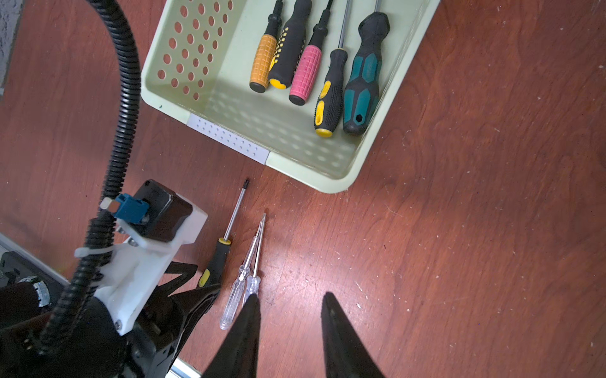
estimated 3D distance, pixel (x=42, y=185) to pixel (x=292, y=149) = 40.9 cm
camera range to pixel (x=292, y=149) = 23.8 cm
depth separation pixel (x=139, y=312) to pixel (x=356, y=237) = 7.9 cm
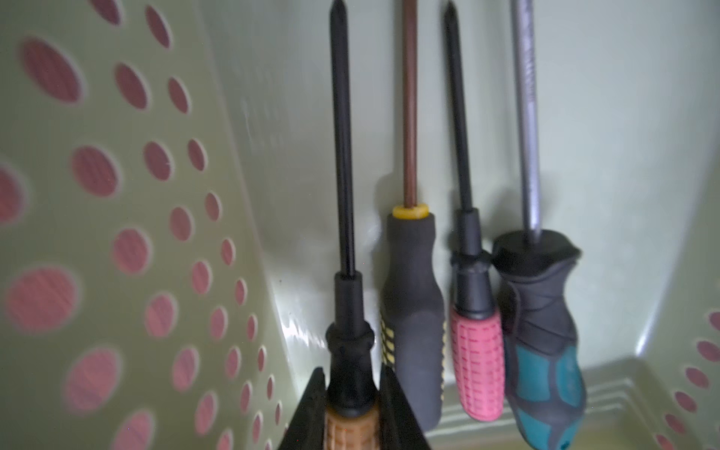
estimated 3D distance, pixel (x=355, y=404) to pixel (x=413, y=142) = 8.6 cm
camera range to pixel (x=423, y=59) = 9.2 cm
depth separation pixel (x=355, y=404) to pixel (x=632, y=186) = 3.5 cm
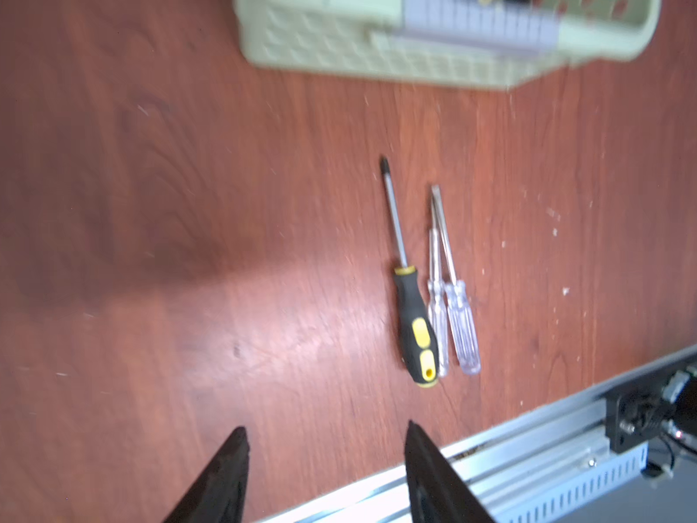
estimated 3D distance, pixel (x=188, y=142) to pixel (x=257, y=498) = 23.4 cm
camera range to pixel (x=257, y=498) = 20.8 cm
